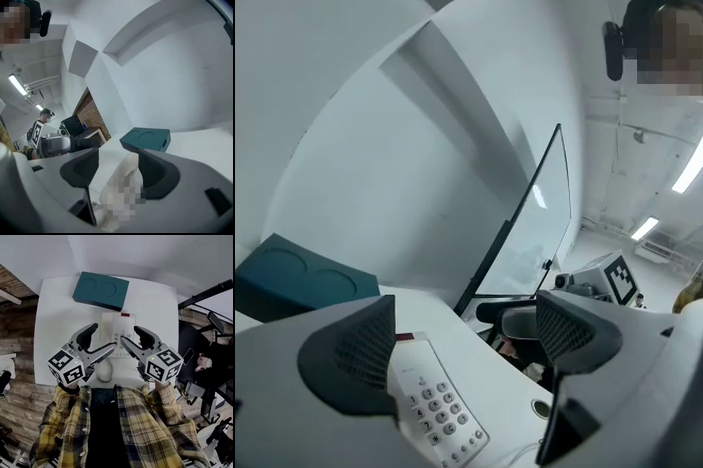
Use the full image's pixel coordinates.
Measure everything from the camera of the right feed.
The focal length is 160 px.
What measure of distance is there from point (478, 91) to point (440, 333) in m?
0.773

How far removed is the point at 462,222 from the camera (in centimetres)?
85.4

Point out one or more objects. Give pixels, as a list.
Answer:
- keypad (436, 405)

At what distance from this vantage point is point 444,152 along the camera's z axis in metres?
0.608

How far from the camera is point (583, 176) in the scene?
2228 mm

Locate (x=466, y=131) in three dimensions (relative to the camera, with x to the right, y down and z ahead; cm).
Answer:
(-1.1, -45.6, 63.0)

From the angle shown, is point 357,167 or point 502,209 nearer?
point 357,167

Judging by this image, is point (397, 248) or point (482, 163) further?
point (482, 163)

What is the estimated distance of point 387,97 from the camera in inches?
14.60

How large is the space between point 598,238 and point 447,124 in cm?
484.3

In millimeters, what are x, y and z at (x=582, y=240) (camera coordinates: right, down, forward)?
(3114, 213, 3921)

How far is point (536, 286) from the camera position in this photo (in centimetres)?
144.8

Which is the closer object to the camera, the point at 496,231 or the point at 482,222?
the point at 482,222

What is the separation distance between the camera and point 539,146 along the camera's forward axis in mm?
840

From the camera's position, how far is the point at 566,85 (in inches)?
34.05

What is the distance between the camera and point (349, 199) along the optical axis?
17.17 inches

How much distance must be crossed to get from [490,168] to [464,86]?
0.451m

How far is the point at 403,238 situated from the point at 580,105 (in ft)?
6.915
